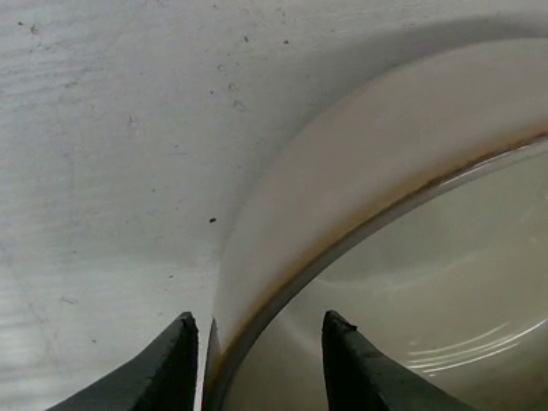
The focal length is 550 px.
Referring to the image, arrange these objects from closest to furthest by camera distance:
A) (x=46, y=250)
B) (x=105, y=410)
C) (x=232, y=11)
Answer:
(x=105, y=410)
(x=232, y=11)
(x=46, y=250)

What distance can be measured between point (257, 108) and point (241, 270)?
0.147ft

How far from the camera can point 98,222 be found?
151 mm

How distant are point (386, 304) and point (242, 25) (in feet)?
0.322

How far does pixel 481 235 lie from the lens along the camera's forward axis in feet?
0.547

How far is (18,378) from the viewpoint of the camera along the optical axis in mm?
185

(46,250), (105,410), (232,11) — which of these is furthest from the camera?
(46,250)

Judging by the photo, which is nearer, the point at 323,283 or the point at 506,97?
the point at 506,97

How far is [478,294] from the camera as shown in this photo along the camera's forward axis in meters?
0.176

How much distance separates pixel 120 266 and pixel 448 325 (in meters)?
0.107

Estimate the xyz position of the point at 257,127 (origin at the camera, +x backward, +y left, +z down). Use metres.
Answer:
(-0.139, 0.004, -0.019)

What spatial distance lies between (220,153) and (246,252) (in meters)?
0.038

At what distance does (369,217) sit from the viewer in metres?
0.089

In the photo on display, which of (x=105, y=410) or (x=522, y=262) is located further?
(x=522, y=262)

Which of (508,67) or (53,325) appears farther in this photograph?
(53,325)

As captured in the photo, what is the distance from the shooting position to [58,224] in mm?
149

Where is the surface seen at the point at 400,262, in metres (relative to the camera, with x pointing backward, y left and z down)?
(-0.169, -0.039, 0.018)

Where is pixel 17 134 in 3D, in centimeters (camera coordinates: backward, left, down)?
(-13.3, 6.2, -1.7)

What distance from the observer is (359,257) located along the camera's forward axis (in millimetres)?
167

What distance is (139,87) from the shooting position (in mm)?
130

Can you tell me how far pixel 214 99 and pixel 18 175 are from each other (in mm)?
54

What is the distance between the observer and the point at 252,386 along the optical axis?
0.140 m

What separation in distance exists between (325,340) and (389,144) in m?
0.063
